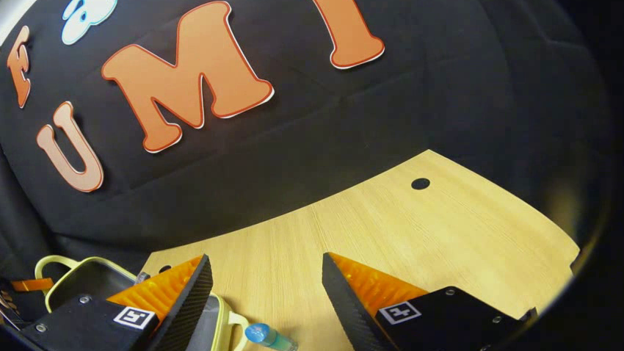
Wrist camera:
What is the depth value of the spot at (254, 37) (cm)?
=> 40.7 cm
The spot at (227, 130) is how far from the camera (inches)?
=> 19.9 in
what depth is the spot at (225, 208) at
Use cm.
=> 62.8 cm
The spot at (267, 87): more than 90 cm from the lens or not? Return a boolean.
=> false
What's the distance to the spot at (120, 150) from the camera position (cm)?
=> 45.2 cm
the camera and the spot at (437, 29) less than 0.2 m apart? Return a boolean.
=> false
